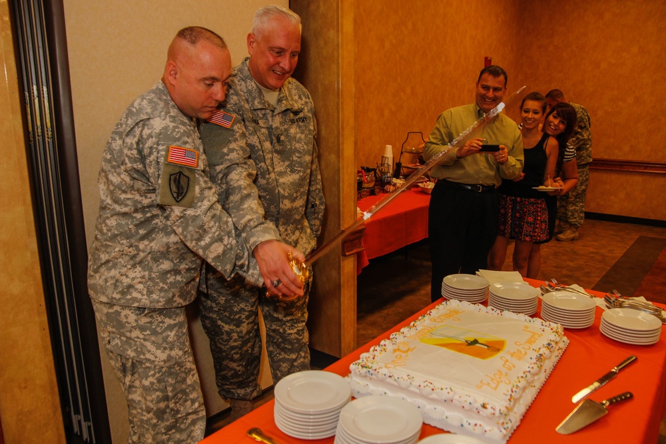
farther one between the silver serving knife at (589, 413) and the soldier in camouflage uniform at (280, 202) = the soldier in camouflage uniform
the dark trousers at (459, 231) z-depth = 3.38 m
viewer distance to the point at (55, 105) = 2.16 m
viewer distance to the point at (153, 263) = 2.05 m
range to the point at (21, 232) = 2.07 m
